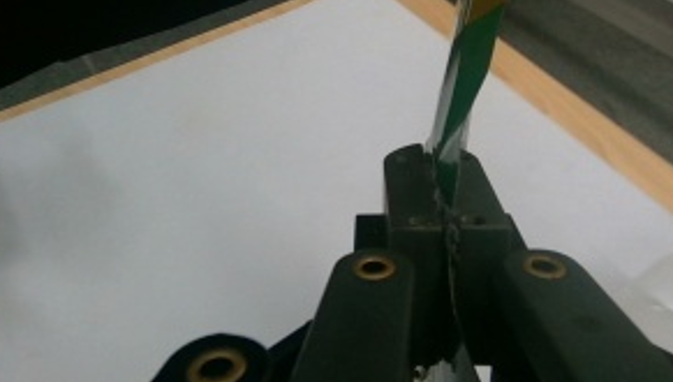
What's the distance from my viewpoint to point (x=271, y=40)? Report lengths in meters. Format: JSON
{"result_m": 0.490}

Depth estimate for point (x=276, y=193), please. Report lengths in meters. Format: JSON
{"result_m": 0.386}

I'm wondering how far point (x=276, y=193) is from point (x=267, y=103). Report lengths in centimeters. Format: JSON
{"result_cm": 9.7}

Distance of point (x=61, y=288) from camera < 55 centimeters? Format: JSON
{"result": true}

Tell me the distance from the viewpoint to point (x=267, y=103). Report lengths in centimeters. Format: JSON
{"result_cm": 44.1}

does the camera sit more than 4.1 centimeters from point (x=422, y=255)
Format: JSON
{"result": true}

